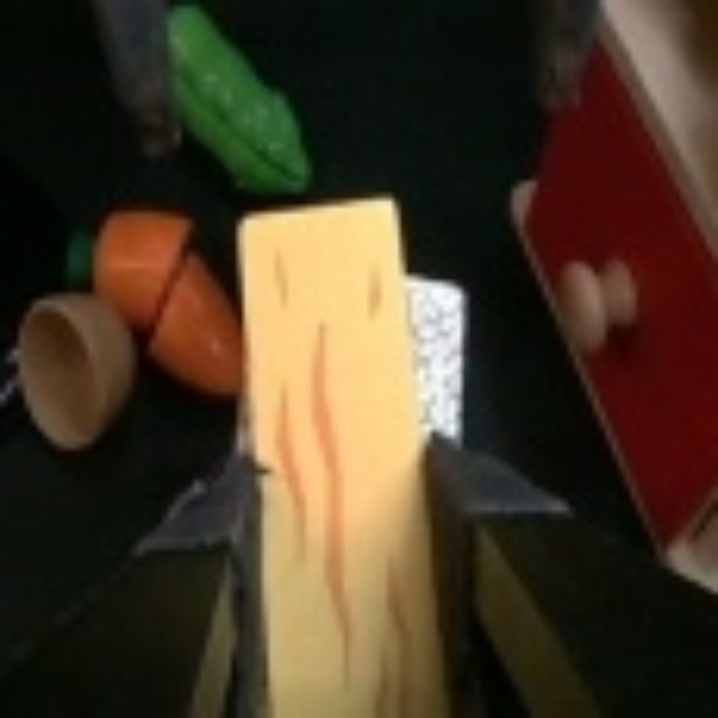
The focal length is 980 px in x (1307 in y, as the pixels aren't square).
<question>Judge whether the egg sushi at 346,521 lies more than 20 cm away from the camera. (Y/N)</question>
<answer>N.</answer>
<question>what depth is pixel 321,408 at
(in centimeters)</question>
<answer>13.8 cm.</answer>
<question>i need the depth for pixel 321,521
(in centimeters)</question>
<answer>13.4 cm.</answer>
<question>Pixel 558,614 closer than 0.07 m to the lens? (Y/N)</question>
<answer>N.</answer>
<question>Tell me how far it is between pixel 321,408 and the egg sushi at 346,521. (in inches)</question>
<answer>0.5 in.</answer>
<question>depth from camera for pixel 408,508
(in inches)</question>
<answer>5.3 in.</answer>
